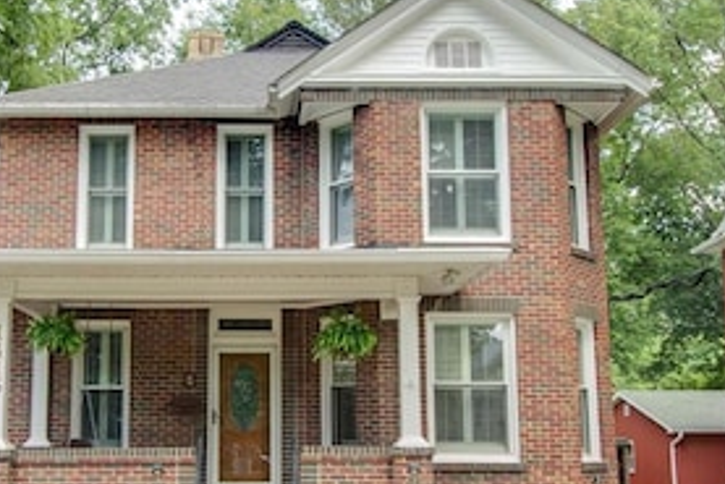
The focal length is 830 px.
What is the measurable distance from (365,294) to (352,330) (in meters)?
0.59

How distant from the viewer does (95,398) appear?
11382 mm

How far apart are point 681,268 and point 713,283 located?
157cm

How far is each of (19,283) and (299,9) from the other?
2350cm

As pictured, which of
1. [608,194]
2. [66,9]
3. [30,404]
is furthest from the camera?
[608,194]

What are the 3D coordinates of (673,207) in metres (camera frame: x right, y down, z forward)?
(10.71, -1.08, 30.91)

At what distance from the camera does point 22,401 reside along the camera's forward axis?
11223mm

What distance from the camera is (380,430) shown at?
10559mm

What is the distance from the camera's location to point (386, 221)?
37.4 feet

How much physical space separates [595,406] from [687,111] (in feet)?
69.1

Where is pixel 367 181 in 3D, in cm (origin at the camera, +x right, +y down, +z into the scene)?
(2, -80, 1161)

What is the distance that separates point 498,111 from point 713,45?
21179 mm

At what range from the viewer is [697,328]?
31.2m

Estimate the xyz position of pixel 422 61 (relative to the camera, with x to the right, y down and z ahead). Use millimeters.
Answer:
(776, -2491, 12048)

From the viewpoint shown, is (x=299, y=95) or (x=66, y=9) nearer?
(x=299, y=95)

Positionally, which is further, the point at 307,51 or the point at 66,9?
the point at 66,9

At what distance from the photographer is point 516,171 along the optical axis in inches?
466

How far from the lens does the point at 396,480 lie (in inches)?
375

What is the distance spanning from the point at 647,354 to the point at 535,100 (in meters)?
27.8

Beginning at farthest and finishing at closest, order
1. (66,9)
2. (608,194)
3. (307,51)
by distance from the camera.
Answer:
1. (608,194)
2. (66,9)
3. (307,51)

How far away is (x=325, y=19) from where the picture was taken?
32.7 m

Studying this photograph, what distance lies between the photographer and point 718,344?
3207 centimetres
